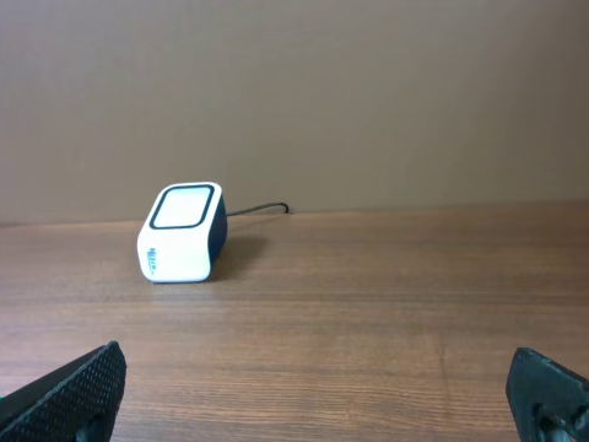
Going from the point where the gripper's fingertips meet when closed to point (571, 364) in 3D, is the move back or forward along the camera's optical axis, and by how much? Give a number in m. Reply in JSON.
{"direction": "forward", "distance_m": 0.212}

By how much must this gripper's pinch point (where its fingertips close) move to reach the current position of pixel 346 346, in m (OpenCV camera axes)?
(0.042, 0.079, 0.264)

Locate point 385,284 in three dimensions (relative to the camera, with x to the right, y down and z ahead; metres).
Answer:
(0.102, 0.070, 0.439)

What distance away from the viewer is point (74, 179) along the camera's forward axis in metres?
0.686

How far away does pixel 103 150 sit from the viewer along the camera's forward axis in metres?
0.653

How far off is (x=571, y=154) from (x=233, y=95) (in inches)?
19.41

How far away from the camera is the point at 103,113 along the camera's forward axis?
625mm

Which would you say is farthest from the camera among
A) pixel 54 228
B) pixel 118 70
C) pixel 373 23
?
pixel 54 228

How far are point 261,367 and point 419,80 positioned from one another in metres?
0.420

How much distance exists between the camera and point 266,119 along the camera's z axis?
1.938 ft

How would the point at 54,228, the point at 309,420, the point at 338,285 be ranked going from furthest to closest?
the point at 54,228 → the point at 338,285 → the point at 309,420

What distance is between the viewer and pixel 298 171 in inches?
24.35

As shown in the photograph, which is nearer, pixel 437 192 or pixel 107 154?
pixel 437 192

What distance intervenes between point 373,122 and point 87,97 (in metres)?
0.432

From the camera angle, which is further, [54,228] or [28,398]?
[54,228]

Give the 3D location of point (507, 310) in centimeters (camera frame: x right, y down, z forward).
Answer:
(20.8, 8.7, 37.5)

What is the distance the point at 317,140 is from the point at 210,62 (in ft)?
0.612

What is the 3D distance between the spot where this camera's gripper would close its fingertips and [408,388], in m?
0.249

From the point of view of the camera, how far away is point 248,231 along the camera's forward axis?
60.3cm

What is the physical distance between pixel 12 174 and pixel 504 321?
774mm

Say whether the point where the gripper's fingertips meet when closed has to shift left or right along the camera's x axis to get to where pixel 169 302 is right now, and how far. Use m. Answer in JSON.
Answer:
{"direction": "left", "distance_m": 0.145}

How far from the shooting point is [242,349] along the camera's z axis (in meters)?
0.373

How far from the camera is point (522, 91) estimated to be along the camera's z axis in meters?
0.519

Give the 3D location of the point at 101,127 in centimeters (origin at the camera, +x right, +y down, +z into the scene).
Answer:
(-30.0, -14.6, 63.5)

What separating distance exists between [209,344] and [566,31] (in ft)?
1.854

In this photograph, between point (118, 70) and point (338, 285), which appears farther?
point (118, 70)

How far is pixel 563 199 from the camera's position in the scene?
22.61 inches
